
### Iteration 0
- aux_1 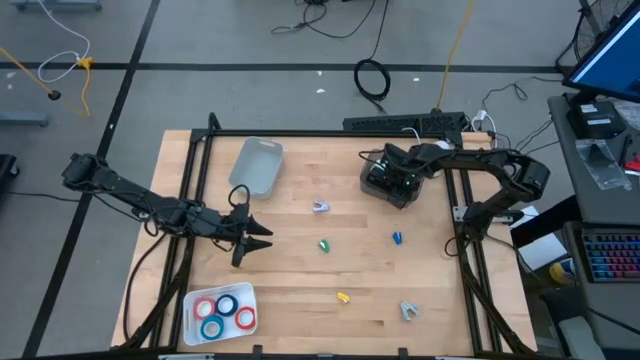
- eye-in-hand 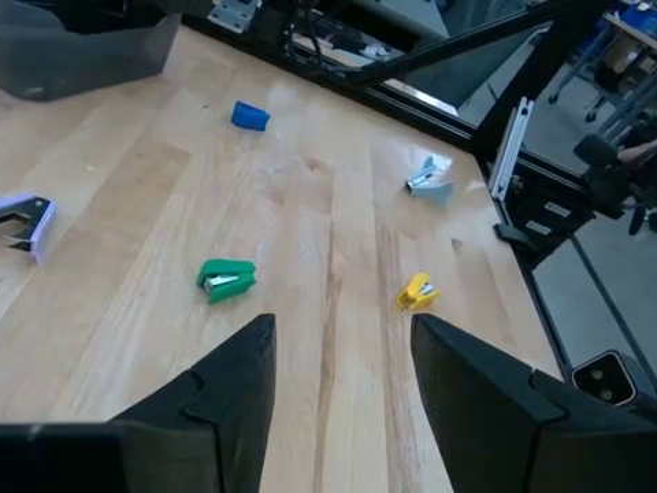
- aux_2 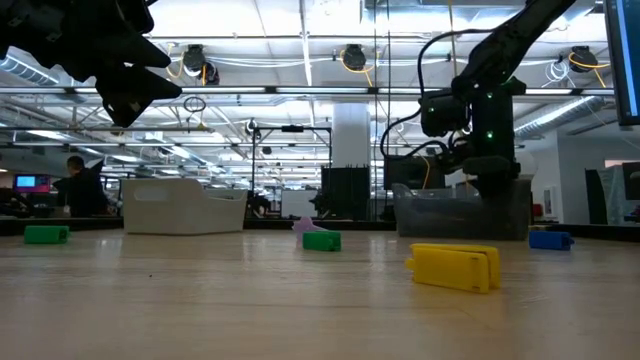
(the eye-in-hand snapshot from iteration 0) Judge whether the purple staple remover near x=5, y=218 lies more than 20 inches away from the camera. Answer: No.
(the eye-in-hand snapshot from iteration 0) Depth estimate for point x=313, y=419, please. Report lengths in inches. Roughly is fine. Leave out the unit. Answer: 10

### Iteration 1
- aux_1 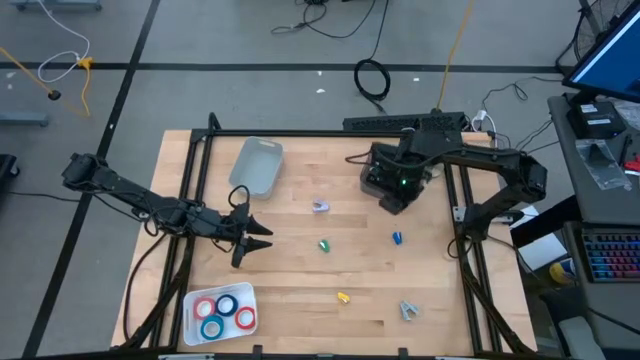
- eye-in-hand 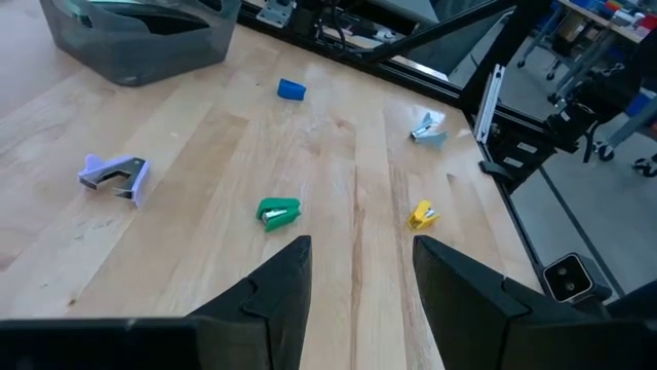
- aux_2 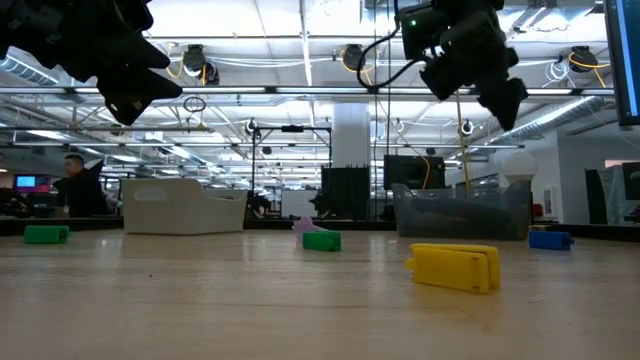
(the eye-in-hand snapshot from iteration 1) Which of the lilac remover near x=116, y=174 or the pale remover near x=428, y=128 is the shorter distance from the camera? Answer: lilac remover
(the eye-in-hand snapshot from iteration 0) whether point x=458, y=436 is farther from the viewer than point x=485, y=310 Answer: No.
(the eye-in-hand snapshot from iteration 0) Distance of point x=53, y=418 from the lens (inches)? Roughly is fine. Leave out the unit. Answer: 8
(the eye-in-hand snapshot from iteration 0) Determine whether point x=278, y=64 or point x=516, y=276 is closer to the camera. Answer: point x=516, y=276
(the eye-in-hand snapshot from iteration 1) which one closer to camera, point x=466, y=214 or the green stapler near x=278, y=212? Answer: green stapler near x=278, y=212
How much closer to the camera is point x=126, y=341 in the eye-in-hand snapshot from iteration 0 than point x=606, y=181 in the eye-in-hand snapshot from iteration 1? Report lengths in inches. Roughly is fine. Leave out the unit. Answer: 108
